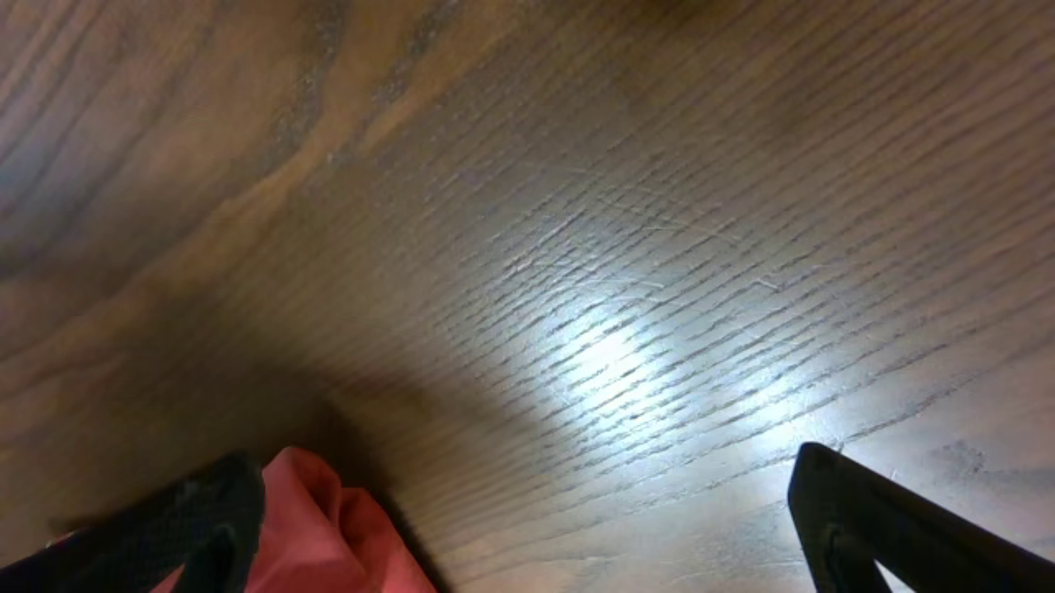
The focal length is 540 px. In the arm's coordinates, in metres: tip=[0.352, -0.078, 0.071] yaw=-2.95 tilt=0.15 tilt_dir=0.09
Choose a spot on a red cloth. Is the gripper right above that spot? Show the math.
Red cloth: pixel (332, 544)
Where the gripper would land: (564, 301)
Offset right in the picture: about -0.074 m
Offset up in the picture: about -0.083 m
Picture right, in the arm's axes = (cos(yaw), sin(yaw)) = (cos(-2.95), sin(-2.95)) = (-0.982, -0.190)
Picture up, in the arm's axes = (-sin(yaw), cos(yaw)) = (0.190, -0.982)
Move = offset right * picture right + offset up * picture up = -0.074 * (-0.982, -0.190) + (-0.083) * (0.190, -0.982) = (0.057, 0.096) m
Goal = tip + move = (0.352, -0.078) + (0.057, 0.096) = (0.409, 0.018) m
Length of the move = sqrt(0.057^2 + 0.096^2) = 0.112 m
Lined up (within 0.02 m)? 0.112 >= 0.02, so no
